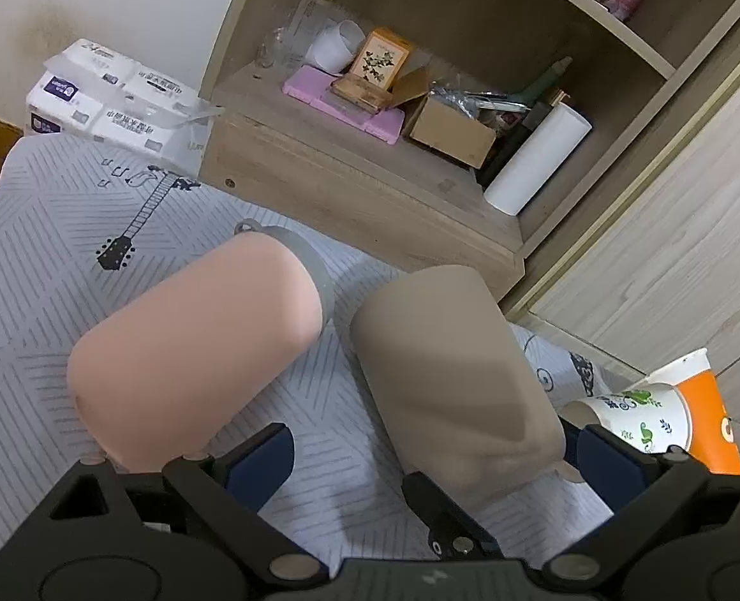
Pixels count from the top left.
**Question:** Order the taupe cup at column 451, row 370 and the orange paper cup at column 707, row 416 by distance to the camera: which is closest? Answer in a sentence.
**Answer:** It looks like the taupe cup is nearer.

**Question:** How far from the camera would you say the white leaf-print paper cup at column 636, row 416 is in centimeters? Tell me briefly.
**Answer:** 24.9 cm, roughly.

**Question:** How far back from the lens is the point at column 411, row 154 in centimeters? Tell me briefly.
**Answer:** Looks like 63.9 cm.

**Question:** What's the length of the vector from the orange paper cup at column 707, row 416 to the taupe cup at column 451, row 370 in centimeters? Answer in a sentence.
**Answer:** It's about 24.1 cm.

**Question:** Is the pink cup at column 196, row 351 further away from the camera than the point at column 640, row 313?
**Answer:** No

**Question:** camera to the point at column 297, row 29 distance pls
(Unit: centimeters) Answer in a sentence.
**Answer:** The camera is 59.7 cm from the point at column 297, row 29.

